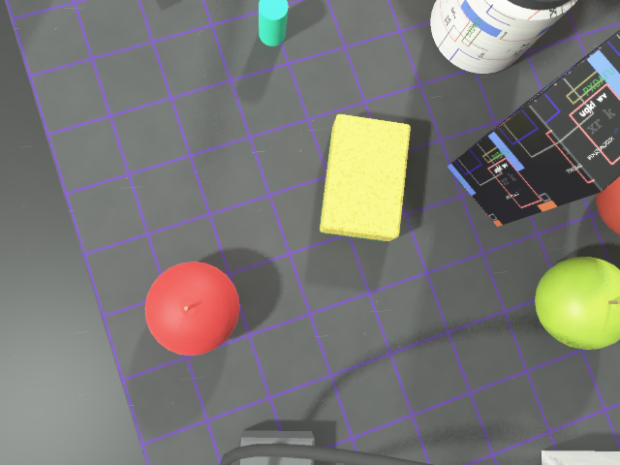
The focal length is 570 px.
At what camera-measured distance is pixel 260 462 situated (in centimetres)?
41.2

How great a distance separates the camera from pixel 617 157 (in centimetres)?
33.4

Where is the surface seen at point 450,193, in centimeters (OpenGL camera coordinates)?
(11.8, 3.3, -47.9)

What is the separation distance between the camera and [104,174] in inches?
17.97

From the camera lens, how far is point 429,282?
468 mm

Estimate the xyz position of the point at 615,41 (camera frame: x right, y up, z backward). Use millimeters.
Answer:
(184, 115, -343)

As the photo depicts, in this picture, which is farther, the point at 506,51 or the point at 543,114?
the point at 506,51

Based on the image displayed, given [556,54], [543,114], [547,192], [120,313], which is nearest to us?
[543,114]

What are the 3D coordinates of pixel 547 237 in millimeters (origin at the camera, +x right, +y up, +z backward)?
(200, -4, -481)

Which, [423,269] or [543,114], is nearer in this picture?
[543,114]

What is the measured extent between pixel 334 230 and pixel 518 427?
0.219 meters

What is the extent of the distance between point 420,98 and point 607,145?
0.184 meters

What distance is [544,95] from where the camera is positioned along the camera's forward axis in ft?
1.099

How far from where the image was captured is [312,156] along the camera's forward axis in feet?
1.551

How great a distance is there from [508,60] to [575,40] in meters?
0.088

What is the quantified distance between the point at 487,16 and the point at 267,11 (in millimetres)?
163

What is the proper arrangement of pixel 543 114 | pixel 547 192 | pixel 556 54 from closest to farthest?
pixel 543 114
pixel 547 192
pixel 556 54

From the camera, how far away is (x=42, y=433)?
1.043 meters

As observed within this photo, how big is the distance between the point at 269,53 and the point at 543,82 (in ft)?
0.786

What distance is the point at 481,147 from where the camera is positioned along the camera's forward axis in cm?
41.1

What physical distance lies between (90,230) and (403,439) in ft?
0.973

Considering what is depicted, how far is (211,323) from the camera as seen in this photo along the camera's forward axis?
39.2 cm
